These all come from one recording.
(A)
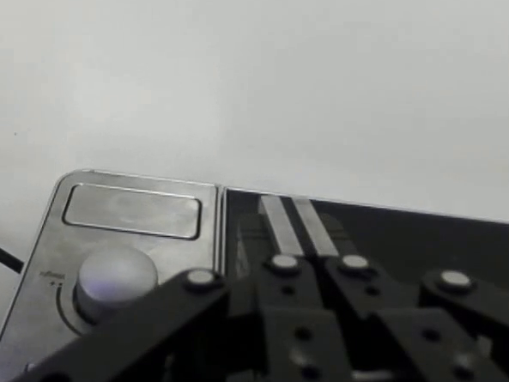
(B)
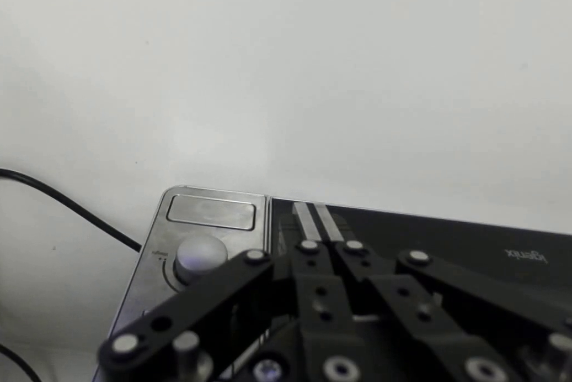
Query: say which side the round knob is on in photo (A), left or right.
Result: left
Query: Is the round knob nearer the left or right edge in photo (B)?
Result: left
